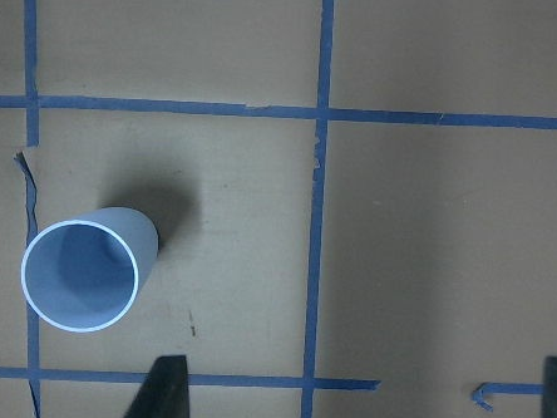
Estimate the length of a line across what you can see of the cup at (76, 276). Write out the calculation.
Actual size ≈ 9.6 cm
Opposite edges: (24, 294), (156, 250)
Size in pixels = √((156 − 24)² + (294 − 250)²) = 139 px
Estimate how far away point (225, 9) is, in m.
0.475
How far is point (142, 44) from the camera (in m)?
0.477
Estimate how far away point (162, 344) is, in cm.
50.8
